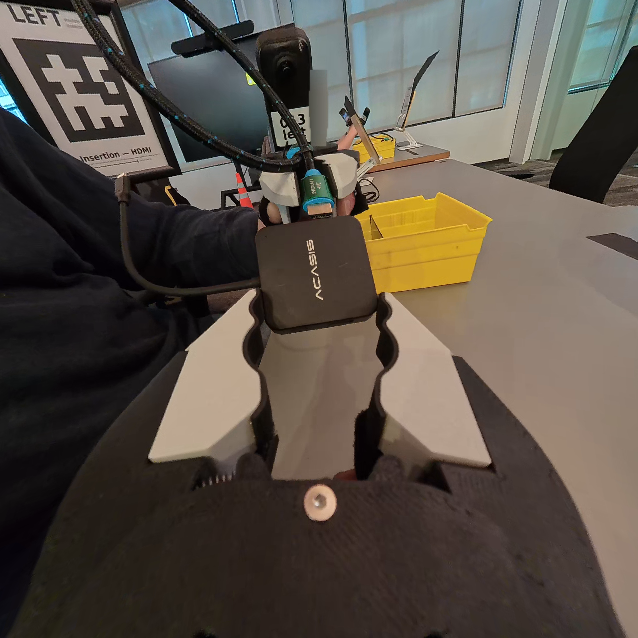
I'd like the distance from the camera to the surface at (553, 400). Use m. 0.254m.
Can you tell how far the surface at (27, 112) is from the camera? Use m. I'd say 0.495m.
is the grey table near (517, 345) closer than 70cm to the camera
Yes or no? Yes
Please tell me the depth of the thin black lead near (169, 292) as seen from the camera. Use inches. The depth is 6.2in.
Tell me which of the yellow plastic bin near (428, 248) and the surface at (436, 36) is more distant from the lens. My answer is the surface at (436, 36).
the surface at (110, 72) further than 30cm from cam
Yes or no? Yes
